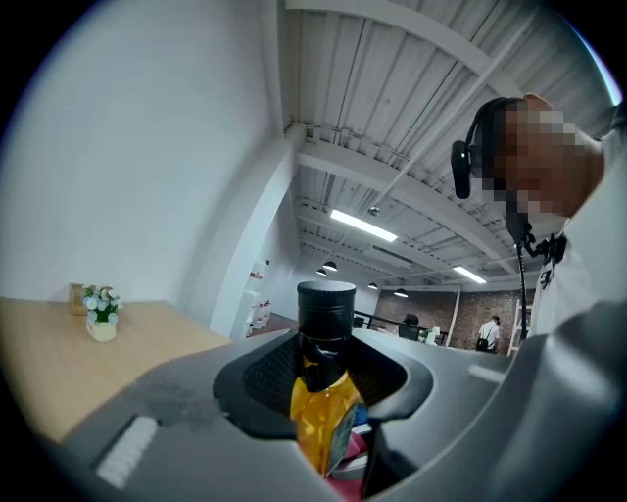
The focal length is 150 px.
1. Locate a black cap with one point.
(x=324, y=304)
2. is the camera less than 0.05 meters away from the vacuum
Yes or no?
not in view
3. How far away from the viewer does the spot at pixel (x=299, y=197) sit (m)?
3.02 meters
